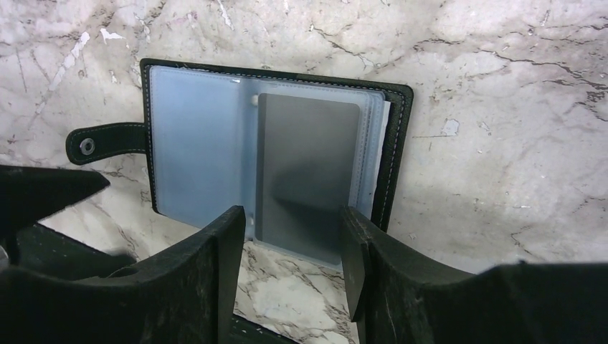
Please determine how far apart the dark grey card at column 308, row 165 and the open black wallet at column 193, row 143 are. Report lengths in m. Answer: 0.072
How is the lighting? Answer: Fairly even, with soft shadows.
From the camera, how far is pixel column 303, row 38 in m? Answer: 0.154
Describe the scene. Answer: An open dark wallet with stitched edges and a snap strap lies on a pale, veined marble-look surface. It has translucent plastic sleeves inside, with a dark grey card-like rectangle on the right side. Black gripper fingers reach in from the bottom of the view.
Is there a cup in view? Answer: No, there is no cup in view.
